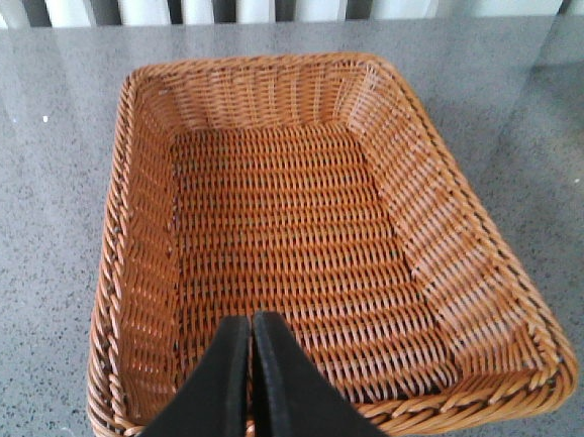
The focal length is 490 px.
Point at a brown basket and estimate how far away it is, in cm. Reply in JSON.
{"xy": [293, 186], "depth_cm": 41.2}
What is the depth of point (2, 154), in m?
0.453
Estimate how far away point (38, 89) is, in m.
0.528
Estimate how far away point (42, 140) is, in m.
0.468
